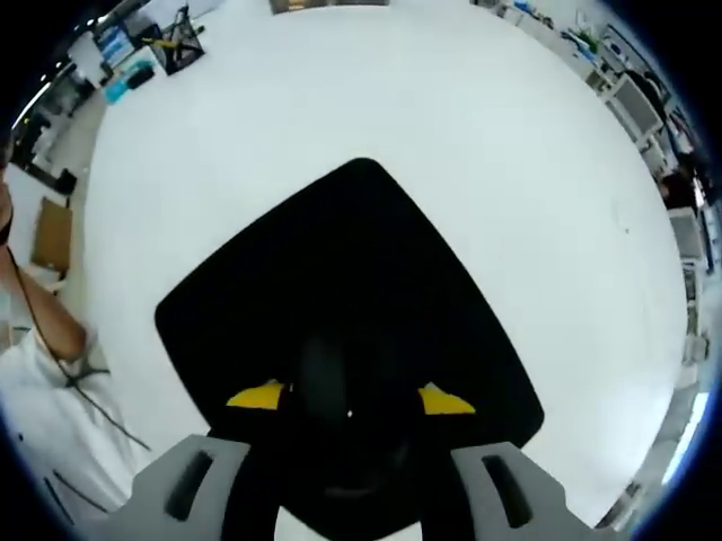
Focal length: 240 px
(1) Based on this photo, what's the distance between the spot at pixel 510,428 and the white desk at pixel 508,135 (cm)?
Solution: Best guess: 25.6 centimetres.
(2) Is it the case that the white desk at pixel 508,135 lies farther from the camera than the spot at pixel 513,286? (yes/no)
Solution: Yes.
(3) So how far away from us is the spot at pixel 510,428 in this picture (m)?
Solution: Estimated at 0.124 metres.
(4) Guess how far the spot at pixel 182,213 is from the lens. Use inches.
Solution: It's 5.9 inches away.
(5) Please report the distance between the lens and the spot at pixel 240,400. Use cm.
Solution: It's about 8.3 centimetres away.
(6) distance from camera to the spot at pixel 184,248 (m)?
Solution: Roughly 0.146 metres.
